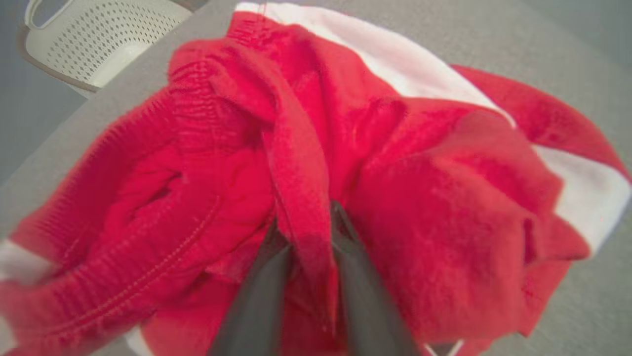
Along the camera's viewing axis, the spot at pixel <140, 20> is 490 millimetres out.
Along the camera's viewing axis, the spot at pixel <505, 70> is 156 millimetres out.
The spot at pixel <551, 23> is farther from the camera than the spot at pixel <457, 37> by 32 millimetres.
From the viewpoint of this photo, the spot at pixel <552, 55> is 173 millimetres away.
The distance from the spot at pixel <552, 55> to the spot at pixel <505, 70> is 60 millimetres.
The spot at pixel <123, 22> is at a depth of 512 millimetres.
